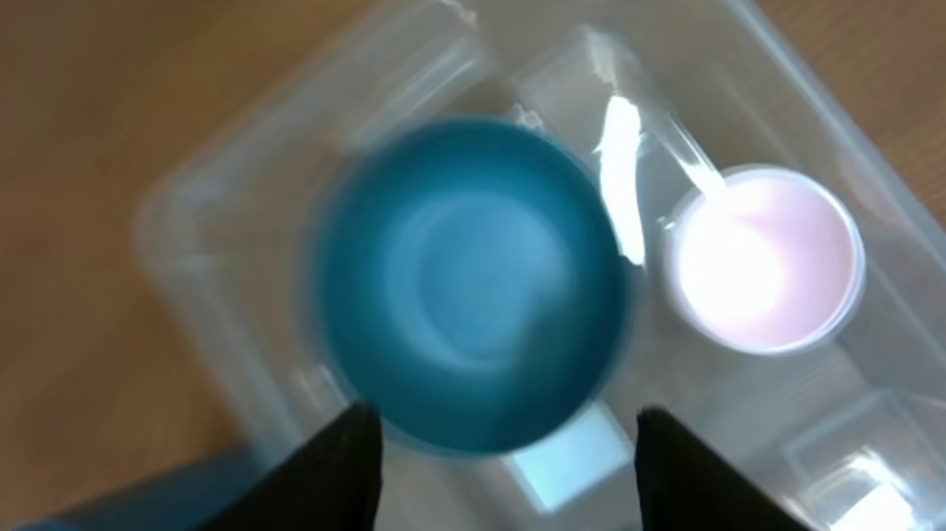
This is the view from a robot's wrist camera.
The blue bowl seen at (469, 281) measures 165mm across.
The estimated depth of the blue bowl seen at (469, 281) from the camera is 335mm.
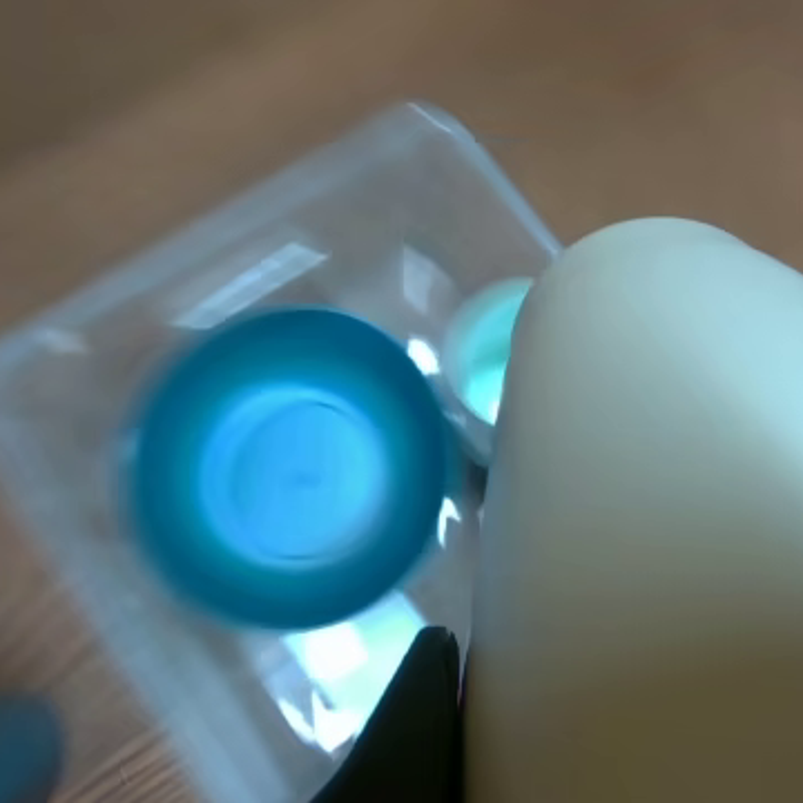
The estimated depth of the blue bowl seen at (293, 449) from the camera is 431mm.
